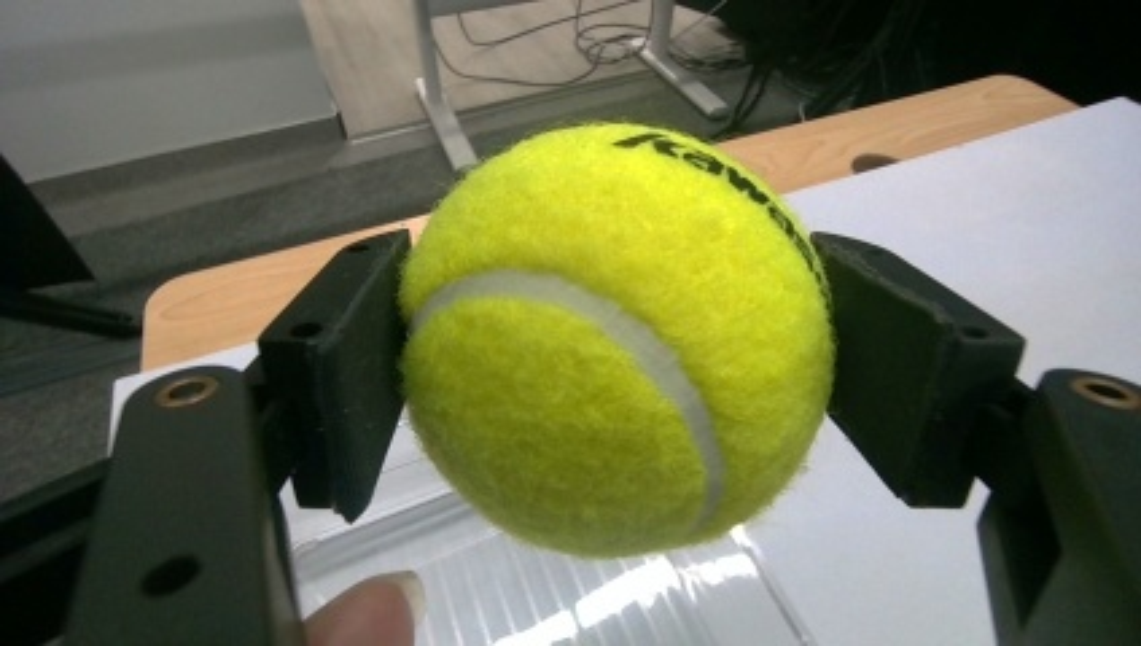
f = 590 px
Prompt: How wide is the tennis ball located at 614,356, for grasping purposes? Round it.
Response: Approximately 3 in.

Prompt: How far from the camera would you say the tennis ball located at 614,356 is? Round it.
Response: Maybe 3 in.

